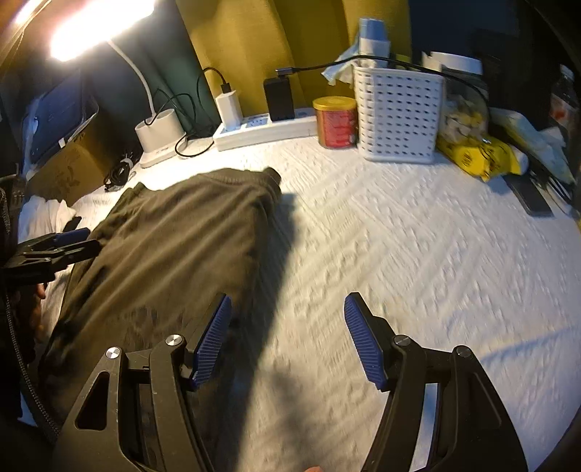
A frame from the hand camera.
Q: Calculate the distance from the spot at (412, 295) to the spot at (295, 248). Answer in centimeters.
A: Roughly 9.8 cm.
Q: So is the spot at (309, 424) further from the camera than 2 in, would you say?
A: yep
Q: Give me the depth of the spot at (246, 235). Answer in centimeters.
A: The spot at (246, 235) sits about 16.0 cm away.
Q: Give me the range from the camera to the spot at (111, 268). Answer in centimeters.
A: The camera is 17.5 cm from the spot at (111, 268).
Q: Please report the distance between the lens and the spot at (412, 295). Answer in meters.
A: The spot at (412, 295) sits about 0.135 m away.
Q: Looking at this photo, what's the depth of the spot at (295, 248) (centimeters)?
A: The camera is 18.1 cm from the spot at (295, 248).
